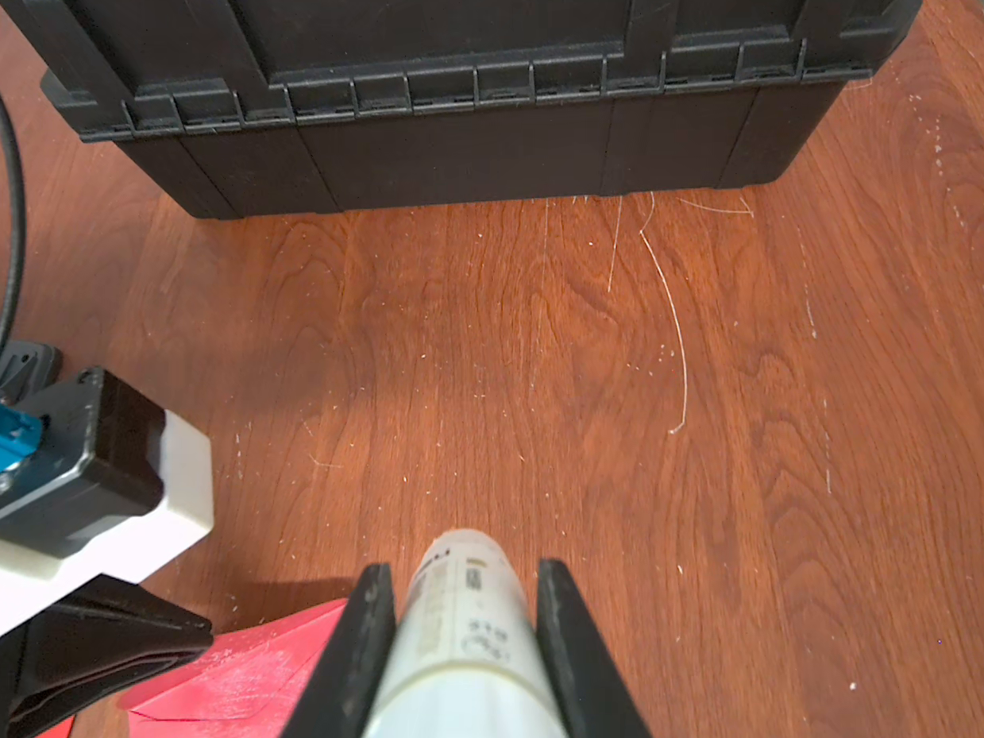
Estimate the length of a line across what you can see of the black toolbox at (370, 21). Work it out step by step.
True span: about 38.4 cm
Edges: (15, 21), (912, 21)
Span in pixels = 912 - 15 = 897 px
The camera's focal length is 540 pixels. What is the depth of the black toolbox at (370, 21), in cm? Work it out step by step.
Depth = focal length * true span / span in pixels = 540 * 38.4 / 897 = 23.1 cm
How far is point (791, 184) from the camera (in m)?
0.324
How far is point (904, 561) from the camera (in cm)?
23.3
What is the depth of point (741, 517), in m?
0.248
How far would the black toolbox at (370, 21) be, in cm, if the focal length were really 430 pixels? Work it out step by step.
Depth = focal length * true span / span in pixels = 430 * 38.4 / 897 = 18.4 cm
